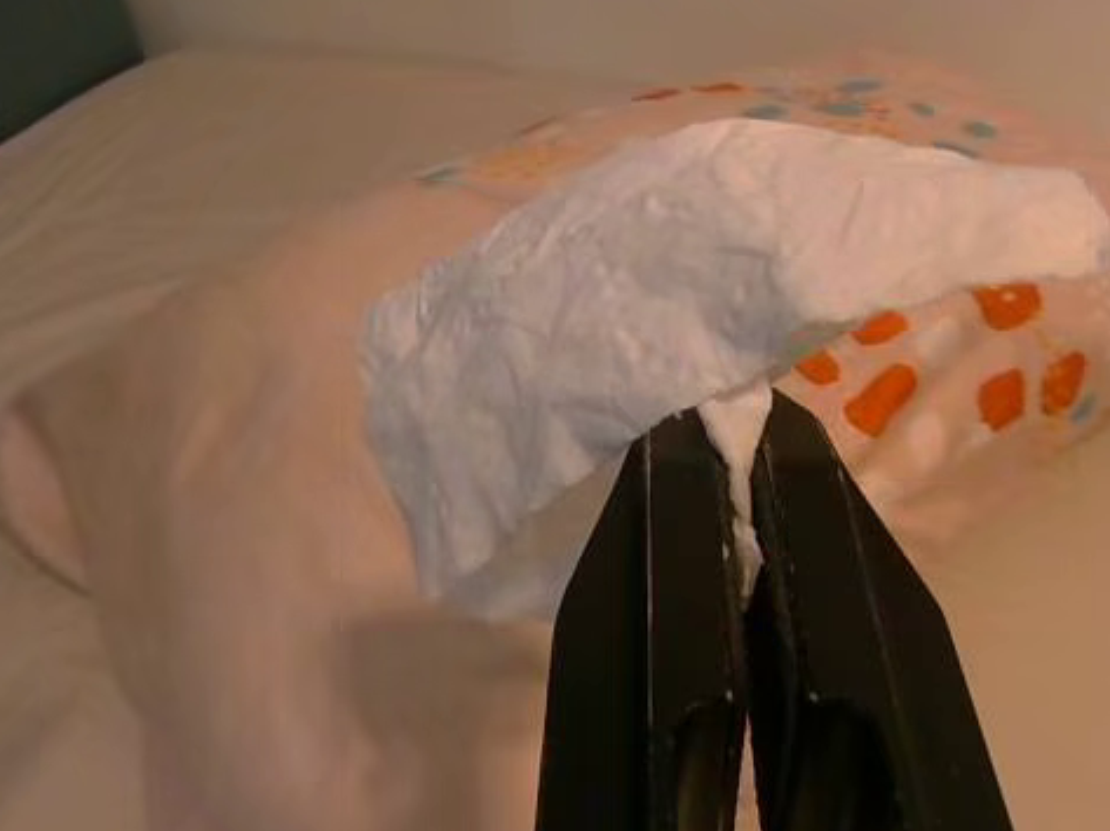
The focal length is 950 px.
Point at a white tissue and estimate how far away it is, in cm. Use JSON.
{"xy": [648, 292], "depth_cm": 10.8}
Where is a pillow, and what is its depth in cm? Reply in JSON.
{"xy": [188, 470], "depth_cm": 35.4}
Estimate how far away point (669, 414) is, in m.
0.098
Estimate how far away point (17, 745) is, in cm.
39.4
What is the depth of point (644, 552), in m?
0.078
